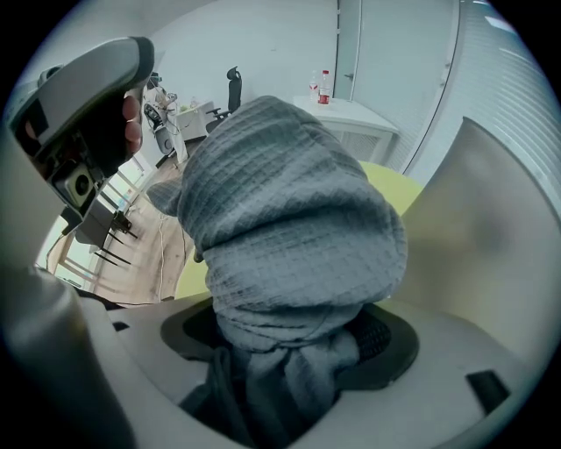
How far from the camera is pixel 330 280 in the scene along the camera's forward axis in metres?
0.043

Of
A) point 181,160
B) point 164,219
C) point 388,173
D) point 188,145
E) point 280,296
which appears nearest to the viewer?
point 280,296

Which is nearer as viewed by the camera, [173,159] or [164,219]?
[164,219]

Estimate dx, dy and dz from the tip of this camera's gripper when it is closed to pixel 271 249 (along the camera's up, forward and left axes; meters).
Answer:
(0.044, -0.059, -0.003)

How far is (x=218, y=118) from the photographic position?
151.1cm

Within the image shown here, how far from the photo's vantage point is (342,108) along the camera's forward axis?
0.644 meters

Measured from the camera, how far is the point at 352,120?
51.7 centimetres

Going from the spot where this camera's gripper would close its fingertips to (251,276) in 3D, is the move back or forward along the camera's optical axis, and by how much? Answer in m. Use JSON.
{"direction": "back", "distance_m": 0.061}

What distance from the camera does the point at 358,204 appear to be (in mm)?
48

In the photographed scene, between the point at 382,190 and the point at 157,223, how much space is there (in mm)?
1956

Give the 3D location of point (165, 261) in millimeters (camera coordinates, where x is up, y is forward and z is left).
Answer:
(-339, 983, 1075)

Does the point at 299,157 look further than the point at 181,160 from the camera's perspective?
No

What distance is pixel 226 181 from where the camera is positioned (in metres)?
0.053

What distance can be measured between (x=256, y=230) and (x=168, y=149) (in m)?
3.228

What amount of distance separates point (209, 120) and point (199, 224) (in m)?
2.816

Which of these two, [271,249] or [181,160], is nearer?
[271,249]

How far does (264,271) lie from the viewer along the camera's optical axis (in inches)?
1.79

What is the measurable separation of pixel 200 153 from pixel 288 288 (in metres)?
0.073

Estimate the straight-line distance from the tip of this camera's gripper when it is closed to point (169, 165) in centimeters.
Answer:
308.3

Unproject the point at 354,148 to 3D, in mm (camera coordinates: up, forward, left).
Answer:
(496, 723, -476)

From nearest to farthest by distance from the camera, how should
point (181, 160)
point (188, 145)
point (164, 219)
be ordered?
1. point (164, 219)
2. point (181, 160)
3. point (188, 145)

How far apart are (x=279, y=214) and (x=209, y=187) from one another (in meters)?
0.034

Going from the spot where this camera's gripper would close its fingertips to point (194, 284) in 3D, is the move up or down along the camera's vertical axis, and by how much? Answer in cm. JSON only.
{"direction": "down", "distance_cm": 6.0}

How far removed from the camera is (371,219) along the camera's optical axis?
49 mm

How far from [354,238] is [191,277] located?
0.284 meters

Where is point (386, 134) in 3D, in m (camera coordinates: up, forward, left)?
(0.512, 0.544, -0.594)

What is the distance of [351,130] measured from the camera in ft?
1.847
